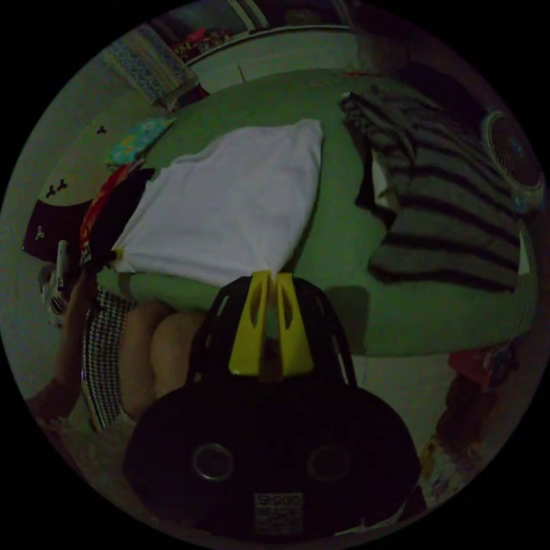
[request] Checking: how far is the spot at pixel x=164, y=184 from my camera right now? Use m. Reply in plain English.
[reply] Measured from the camera, the spot at pixel x=164, y=184 is 0.455 m away.
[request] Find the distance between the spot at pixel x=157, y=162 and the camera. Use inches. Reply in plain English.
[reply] The spot at pixel x=157, y=162 sits 23.9 in from the camera.
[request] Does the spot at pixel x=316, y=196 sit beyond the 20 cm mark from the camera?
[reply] Yes.
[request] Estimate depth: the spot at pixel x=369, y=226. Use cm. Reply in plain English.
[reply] In camera coordinates, the spot at pixel x=369, y=226 has a depth of 23.3 cm.
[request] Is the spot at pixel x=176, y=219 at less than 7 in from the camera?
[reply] No.
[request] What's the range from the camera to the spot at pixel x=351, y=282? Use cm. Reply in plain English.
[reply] The camera sees the spot at pixel x=351, y=282 at a depth of 22.9 cm.
